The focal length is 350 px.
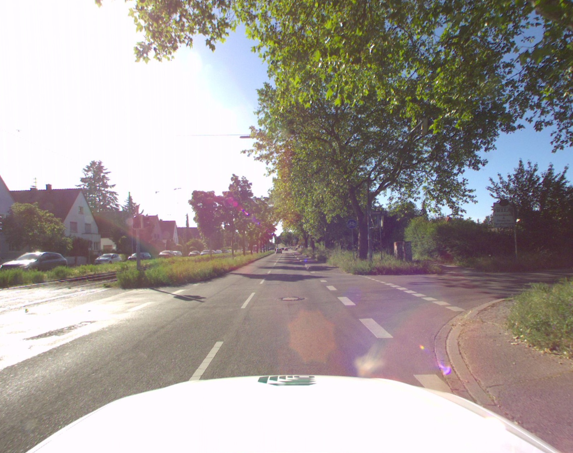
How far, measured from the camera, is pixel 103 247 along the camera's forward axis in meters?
61.5

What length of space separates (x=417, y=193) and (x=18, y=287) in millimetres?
23272

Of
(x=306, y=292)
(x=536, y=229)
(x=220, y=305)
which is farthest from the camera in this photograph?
(x=536, y=229)

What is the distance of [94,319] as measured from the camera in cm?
728

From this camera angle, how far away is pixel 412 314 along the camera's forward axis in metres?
7.19

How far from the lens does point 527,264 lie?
1590cm

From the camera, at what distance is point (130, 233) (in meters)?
55.2

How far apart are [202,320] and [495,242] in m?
16.8

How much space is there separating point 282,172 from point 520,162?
12.5m

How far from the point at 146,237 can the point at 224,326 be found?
5890 centimetres

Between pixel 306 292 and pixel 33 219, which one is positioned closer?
pixel 306 292

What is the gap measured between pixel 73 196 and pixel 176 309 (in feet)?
167

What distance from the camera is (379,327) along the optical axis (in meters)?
6.25

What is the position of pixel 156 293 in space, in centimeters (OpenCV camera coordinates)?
(-456, 231, 1192)

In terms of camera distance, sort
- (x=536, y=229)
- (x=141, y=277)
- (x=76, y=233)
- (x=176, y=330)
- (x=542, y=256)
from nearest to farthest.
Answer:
(x=176, y=330), (x=141, y=277), (x=542, y=256), (x=536, y=229), (x=76, y=233)

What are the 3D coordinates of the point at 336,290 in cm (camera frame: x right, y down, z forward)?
(162, 210, 1132)

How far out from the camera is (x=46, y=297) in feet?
35.9

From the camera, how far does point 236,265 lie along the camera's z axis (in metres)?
27.8

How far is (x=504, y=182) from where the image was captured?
19.0m

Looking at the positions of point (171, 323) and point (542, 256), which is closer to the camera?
point (171, 323)

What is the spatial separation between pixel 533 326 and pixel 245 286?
9860 millimetres

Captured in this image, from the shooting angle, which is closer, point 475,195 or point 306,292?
point 306,292

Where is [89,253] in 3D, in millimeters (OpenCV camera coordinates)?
(-24571, 3341, 42592)
